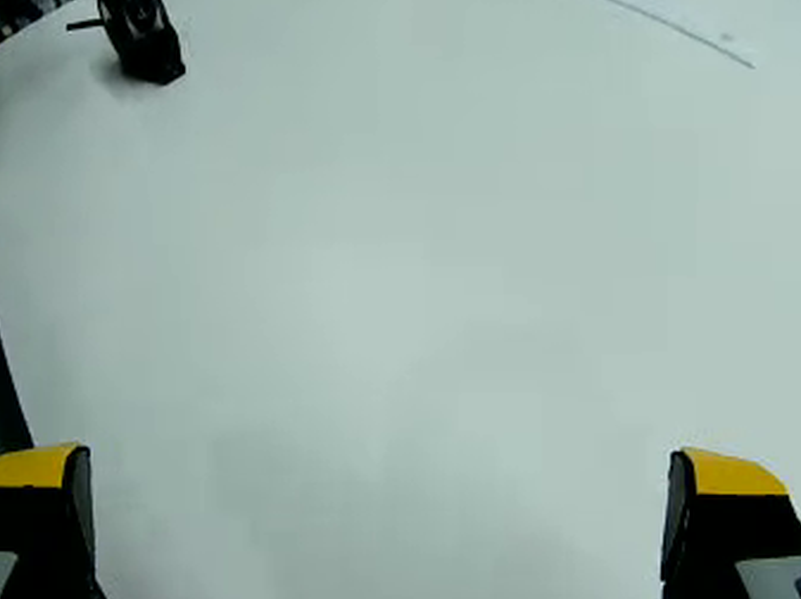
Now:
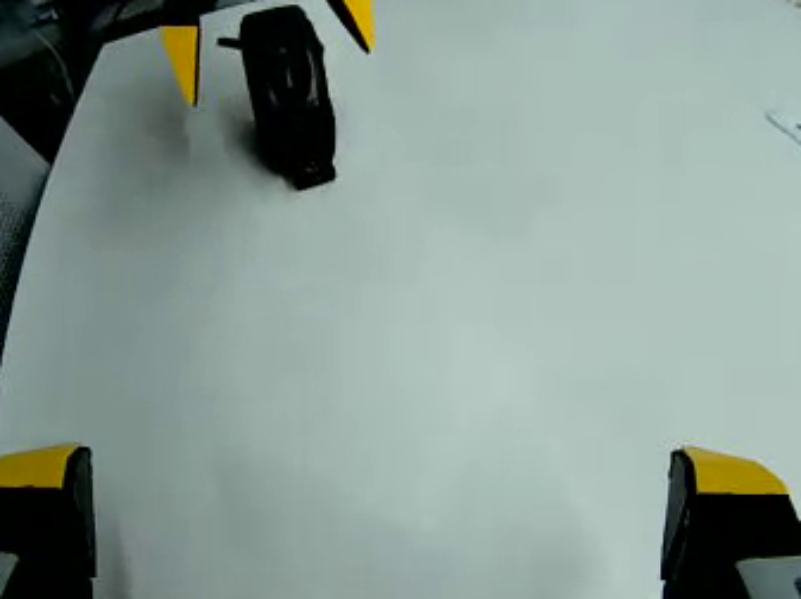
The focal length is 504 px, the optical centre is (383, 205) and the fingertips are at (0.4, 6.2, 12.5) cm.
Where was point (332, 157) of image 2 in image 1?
[181, 58]
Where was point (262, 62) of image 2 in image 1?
[121, 6]
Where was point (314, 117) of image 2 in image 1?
[163, 36]
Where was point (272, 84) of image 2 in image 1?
[130, 18]
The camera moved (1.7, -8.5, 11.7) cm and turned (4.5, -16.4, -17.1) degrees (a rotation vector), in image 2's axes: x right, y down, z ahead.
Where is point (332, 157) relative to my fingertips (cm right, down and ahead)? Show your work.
Same point in image 1: (181, 58)
Lens distortion: too large to triangulate
Depth by eye ~ 29.8 cm
Right of the camera = (x - centre x) * depth / focal length = (332 - 383) * 29.8 / 504 = -3.0 cm
Down from the camera = (y - centre y) * depth / focal length = (157 - 205) * 29.8 / 504 = -2.8 cm
Offset = (right, down, depth) - fingertips = (-3.0, -2.8, 29.8) - (0.4, 6.2, 12.5) = (-3.4, -9.0, 17.3) cm
If I closed now, would that point be between the fingertips? no
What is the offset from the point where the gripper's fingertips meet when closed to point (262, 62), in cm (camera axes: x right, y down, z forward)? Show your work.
Same point in image 1: (121, 6)
Lens distortion: too large to triangulate
Depth by eye ~ 28.2 cm
Right of the camera ~ -7.1 cm
Down from the camera ~ -8.4 cm
Offset = (right, down, depth) - fingertips = (-7.1, -8.4, 28.2) - (0.4, 6.2, 12.5) = (-7.5, -14.6, 15.7) cm
If I closed now, would that point be between the fingertips? no
